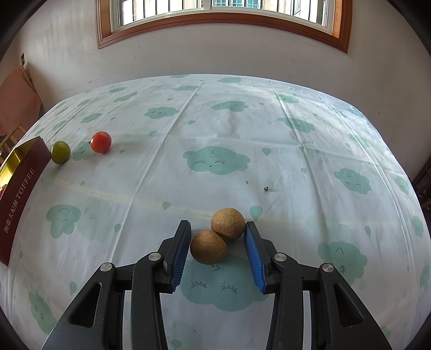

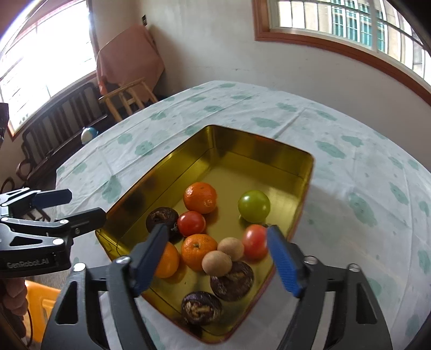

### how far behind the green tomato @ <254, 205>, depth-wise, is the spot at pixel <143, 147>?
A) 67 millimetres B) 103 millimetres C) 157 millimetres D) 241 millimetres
C

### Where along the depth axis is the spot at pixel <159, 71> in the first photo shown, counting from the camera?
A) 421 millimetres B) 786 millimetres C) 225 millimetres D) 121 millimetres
B

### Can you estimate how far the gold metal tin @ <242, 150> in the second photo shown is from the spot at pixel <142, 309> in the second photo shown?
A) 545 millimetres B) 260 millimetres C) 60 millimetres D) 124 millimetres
B

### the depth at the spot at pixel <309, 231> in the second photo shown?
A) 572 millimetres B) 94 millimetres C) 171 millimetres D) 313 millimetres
C

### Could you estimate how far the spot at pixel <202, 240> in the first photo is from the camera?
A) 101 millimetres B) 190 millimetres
A

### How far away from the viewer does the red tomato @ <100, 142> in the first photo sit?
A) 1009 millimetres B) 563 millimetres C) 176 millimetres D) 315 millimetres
C

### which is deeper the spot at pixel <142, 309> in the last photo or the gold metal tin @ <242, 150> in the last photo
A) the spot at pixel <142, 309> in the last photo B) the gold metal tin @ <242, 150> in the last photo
B

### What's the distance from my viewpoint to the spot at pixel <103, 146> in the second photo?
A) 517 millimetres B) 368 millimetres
B

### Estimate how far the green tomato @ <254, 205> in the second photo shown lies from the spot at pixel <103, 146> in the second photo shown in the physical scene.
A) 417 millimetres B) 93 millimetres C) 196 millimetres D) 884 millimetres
A

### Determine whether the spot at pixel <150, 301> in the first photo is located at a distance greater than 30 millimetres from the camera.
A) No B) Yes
B

